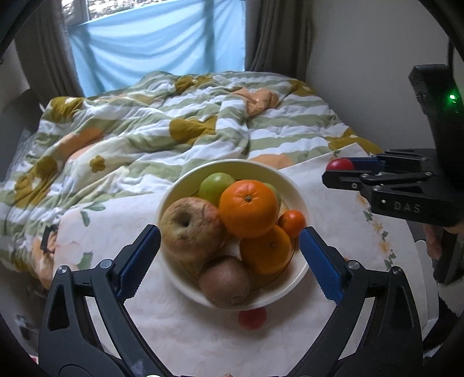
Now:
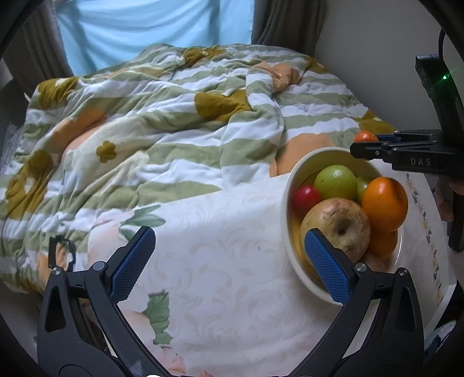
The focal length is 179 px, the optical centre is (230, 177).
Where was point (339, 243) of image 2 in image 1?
[175, 231]
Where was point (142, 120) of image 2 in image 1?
[127, 141]
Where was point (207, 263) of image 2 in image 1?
[118, 238]
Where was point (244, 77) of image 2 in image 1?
[220, 104]
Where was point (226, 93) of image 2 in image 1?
[202, 119]
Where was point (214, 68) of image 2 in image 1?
[199, 95]
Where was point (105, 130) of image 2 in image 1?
[99, 146]
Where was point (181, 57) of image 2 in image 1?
[172, 85]
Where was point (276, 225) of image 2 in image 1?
hidden
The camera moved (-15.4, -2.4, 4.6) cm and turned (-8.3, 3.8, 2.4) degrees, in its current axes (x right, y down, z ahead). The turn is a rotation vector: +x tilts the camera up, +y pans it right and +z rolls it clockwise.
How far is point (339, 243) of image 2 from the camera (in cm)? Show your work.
Match in image 1: (175, 231)
Lens distortion: too large to triangulate
Depth by eye ~ 12.2 cm
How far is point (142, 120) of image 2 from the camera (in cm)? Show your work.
Match in image 1: (127, 141)
Lens distortion: too large to triangulate
Depth by eye ~ 46.0 cm
